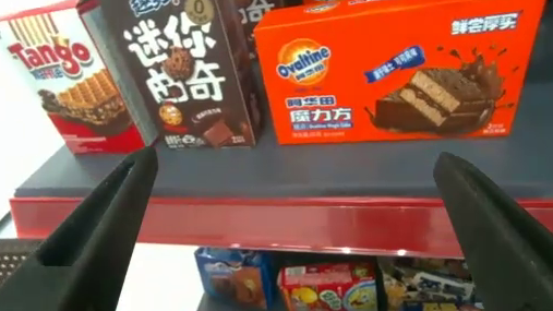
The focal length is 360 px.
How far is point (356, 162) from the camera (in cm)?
27.0
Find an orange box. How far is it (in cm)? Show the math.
Pixel: (394, 67)
Endpoints: (262, 68), (529, 57)
Apparent size = √((529 − 262)² + (68 − 57)²) = 267 px
Real size ≈ 17.3 cm
Distance from the camera = focal length × real size / apparent size = 360 × 17.3 / 267 = 23.3 cm
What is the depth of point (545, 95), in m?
0.284
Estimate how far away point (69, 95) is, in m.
0.318
